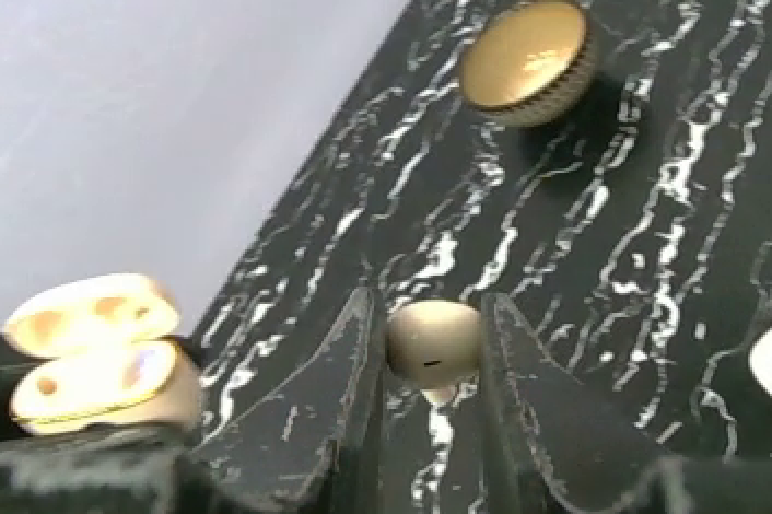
<question>I'd like to know the width of the lid at pixel (123,307). Reply in plain English.</question>
<answer>Just about 2.0 cm.</answer>
<question>Work out how far the earbud at pixel (434,335) is from the lid at pixel (123,307). Reply in plain English.</question>
<answer>It's about 14.5 cm.</answer>
<question>Longest side of the lid at pixel (123,307) — how long? Reply in plain English.</question>
<answer>I'd put the lid at pixel (123,307) at 5.2 cm.</answer>
